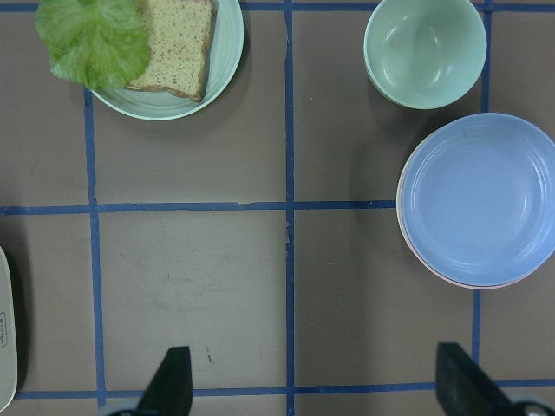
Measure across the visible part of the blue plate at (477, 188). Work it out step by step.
True size: about 20.4 cm
Opposite edges: (475, 114), (475, 288)
Apparent size = 288 - 114 = 174 px
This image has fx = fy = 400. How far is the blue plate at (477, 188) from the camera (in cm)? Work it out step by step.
Depth = focal length * true size / apparent size = 400 * 20.4 / 174 = 46.9 cm
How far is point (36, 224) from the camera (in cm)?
49.7
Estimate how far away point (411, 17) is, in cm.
47.3
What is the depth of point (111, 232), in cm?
50.0
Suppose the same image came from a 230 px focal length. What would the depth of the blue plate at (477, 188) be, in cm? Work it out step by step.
Depth = focal length * true size / apparent size = 230 * 20.4 / 174 = 27.0 cm
